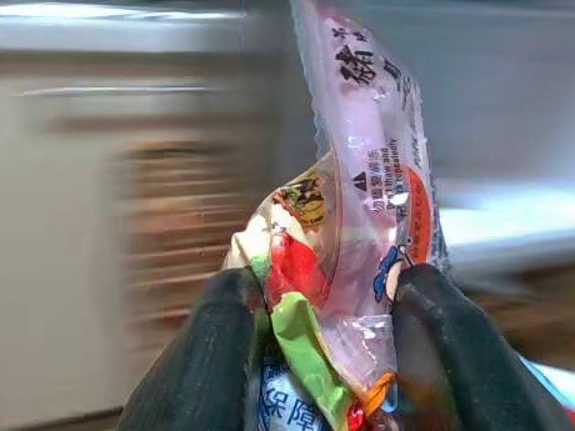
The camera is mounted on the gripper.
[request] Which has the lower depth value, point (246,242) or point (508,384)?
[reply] point (508,384)
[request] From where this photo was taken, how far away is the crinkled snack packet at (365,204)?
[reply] 9.4 centimeters
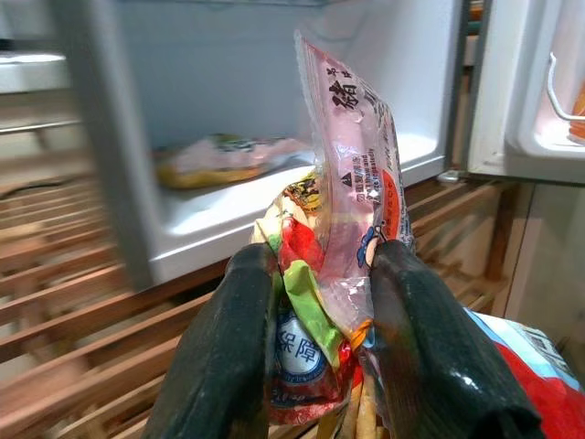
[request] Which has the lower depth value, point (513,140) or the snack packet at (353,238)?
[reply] the snack packet at (353,238)
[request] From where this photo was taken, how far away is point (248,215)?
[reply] 34.9 centimeters
